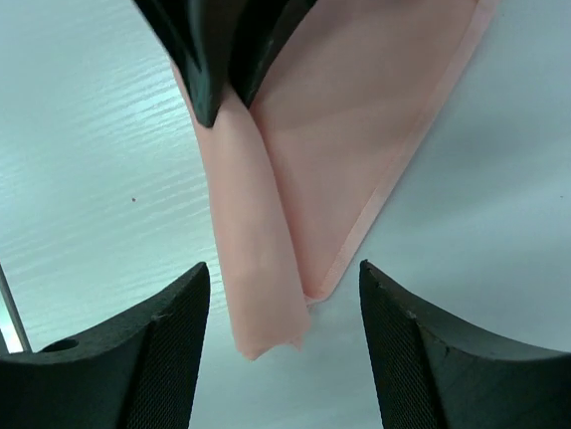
The camera sees the surface at x=28, y=205 at a depth of twenty-three centimetres.
The camera sees the surface at x=86, y=303 at a depth of twenty-three centimetres.
The camera sees the surface at x=545, y=426 at a depth of five centimetres.
The camera sees the surface at x=31, y=260 at a depth of twenty-three centimetres.
The camera sees the surface at x=328, y=278 at a depth of twenty-two centimetres.
